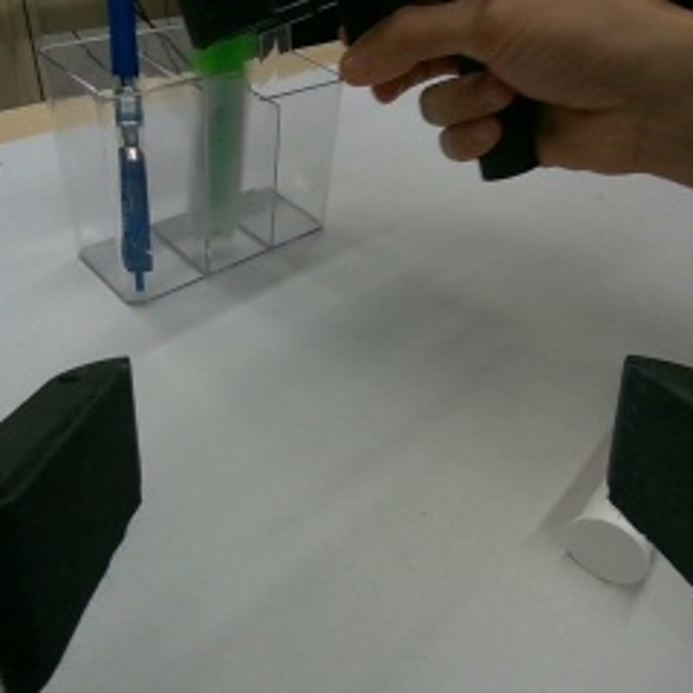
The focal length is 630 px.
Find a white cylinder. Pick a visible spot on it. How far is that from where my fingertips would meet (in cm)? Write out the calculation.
Where the fingertips would meet: pixel (379, 388), depth ≈ 11.4 cm
White cylinder: pixel (607, 547), depth ≈ 20.6 cm
Forward = object depth − fingertip depth = 20.6 − 11.4 = 9.2 cm
Right of the fingertips ≈ 8.3 cm
Down from the fingertips ≈ 5.9 cm
Total distance = √(forward² + right² + down²) = √(9.2² + 8.3² + 5.9²) = 13.7 cm
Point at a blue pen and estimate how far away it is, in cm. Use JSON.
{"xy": [125, 44], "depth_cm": 26.8}
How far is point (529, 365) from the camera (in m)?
0.293
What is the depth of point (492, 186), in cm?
42.4
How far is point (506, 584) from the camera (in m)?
0.210
